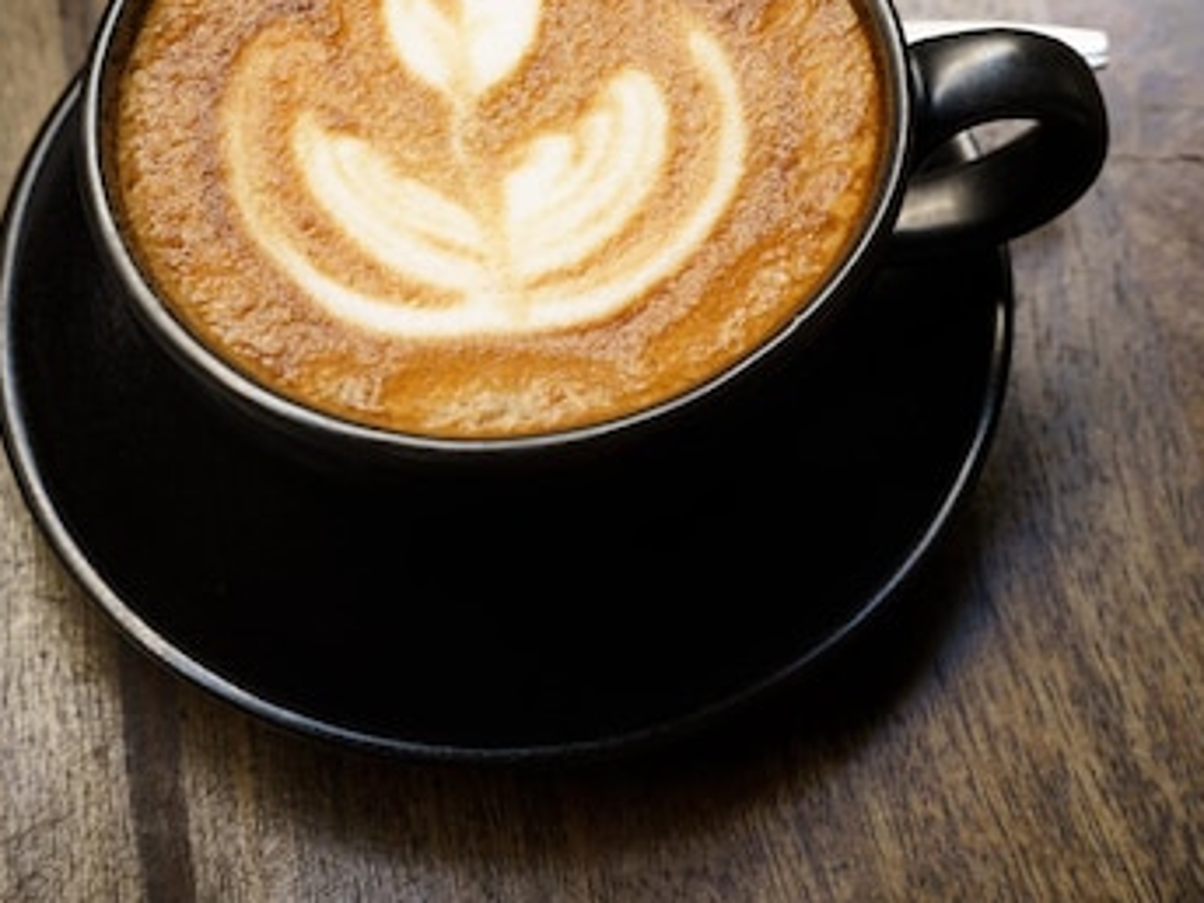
Question: i need the depth for the black saucer
Answer: 43.3 centimeters

